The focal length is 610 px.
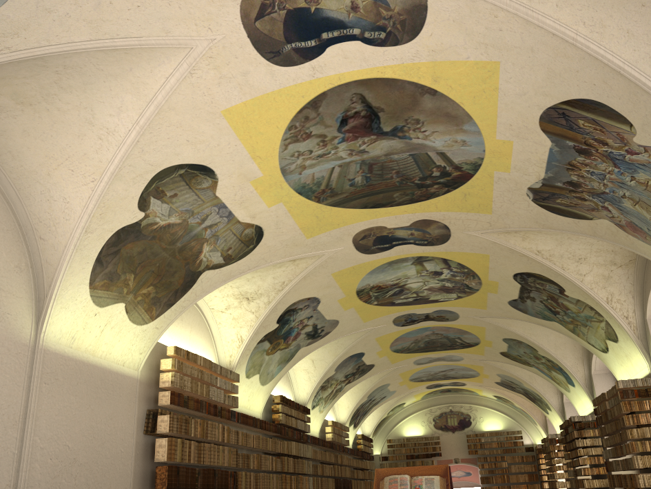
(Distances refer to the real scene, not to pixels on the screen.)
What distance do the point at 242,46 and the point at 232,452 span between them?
35.5 ft

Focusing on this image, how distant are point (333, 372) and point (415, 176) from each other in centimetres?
1391

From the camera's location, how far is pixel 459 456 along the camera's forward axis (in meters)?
38.5

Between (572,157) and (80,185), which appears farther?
(572,157)

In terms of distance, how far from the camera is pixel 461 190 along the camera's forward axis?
12.7 meters

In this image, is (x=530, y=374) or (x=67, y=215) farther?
(x=530, y=374)

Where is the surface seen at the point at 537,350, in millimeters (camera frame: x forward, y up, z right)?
(22960, -4019, 8036)

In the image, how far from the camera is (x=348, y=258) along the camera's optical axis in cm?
1603

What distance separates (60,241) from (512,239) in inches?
392

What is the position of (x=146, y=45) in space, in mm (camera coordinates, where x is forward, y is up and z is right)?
(7985, 2574, -2316)

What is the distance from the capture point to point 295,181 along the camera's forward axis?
1195 cm

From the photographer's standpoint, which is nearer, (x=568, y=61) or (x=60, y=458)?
(x=568, y=61)

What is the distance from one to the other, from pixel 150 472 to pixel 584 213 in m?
10.3

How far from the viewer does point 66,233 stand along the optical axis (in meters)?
9.85

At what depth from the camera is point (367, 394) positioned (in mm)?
31327

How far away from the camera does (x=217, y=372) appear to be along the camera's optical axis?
602 inches

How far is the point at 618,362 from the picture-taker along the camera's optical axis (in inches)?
669

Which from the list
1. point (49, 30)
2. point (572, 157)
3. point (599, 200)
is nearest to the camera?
point (49, 30)

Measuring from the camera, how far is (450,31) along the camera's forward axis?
8.33 metres

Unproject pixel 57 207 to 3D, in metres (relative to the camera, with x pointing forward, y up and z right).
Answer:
(9.76, 0.58, -4.25)

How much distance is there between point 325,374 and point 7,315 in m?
16.0

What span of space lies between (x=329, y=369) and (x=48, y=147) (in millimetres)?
16647

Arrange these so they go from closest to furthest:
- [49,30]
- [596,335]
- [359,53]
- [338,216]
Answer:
[49,30] < [359,53] < [338,216] < [596,335]
